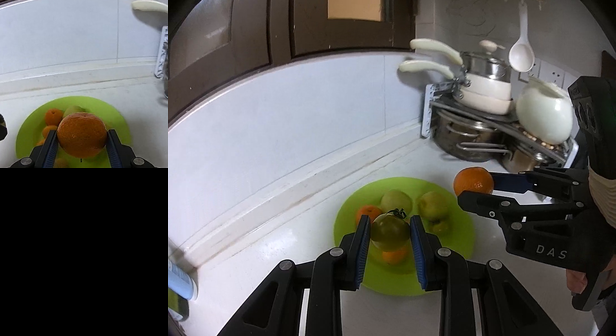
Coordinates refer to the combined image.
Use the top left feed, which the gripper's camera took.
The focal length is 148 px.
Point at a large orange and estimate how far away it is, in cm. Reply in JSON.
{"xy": [81, 134], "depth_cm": 10.6}
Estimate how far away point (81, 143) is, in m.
0.105
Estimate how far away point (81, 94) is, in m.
0.392
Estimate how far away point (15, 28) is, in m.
0.314
